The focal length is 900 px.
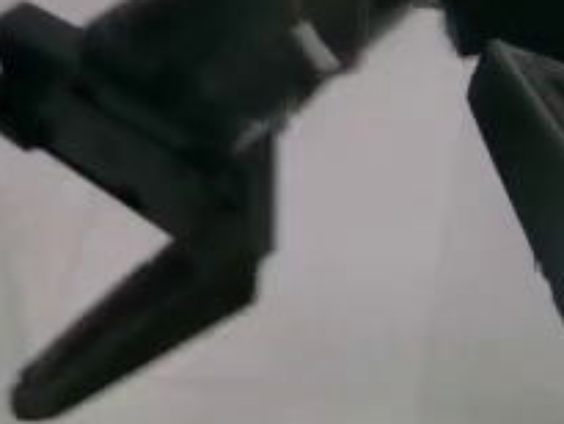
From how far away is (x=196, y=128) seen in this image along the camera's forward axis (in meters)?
0.229

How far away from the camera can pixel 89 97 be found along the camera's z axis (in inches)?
9.63

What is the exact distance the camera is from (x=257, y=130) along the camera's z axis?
22.6cm

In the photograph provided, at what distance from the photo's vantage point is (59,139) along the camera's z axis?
0.258m

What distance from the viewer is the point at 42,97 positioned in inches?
10.01

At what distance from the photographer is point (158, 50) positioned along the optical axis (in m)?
0.231

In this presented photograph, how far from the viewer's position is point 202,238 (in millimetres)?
234

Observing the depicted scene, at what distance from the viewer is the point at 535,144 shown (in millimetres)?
118

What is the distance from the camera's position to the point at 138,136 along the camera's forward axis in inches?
9.44
